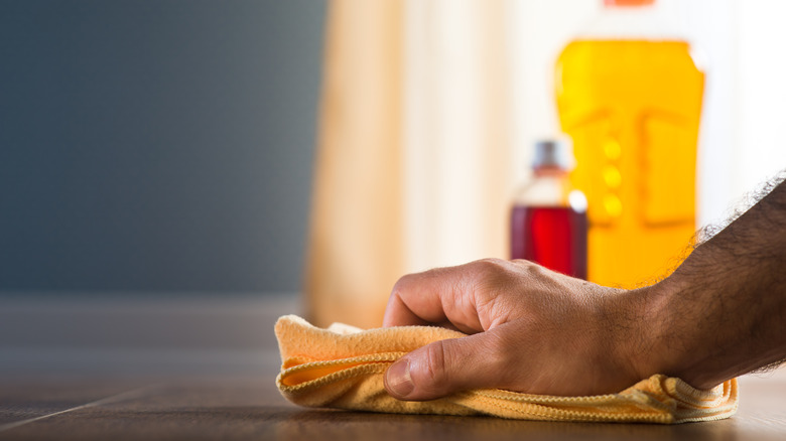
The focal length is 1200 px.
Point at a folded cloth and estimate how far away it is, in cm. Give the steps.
Position in the image: (372, 351)
Edges: (283, 359), (731, 412)
Size in the image = sqrt((731 - 283)^2 + (412 - 359)^2) = 451 px
True size ≈ 25.0 cm
Depth = focal length * true size / size in the image = 1200 * 25.0 / 451 = 66.5 cm
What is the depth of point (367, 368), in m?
0.665
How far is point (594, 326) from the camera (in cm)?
63.1
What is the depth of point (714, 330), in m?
0.618
